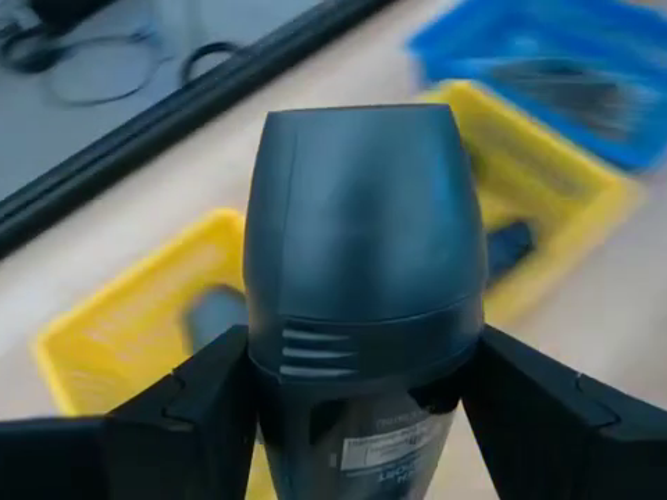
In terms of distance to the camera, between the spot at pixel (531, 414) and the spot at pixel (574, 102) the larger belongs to the spot at pixel (574, 102).
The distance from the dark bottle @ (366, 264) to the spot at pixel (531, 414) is 3.7 centimetres.
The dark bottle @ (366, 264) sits 7.3 centimetres from the camera.
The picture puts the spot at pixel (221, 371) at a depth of 7.5 centimetres.
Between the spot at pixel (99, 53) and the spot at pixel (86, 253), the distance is 156.9 centimetres.
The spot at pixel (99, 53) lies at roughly 153.2 centimetres from the camera.
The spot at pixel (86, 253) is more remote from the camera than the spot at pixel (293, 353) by 20.6 centimetres.
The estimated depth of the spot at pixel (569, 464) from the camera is 6.6 centimetres.
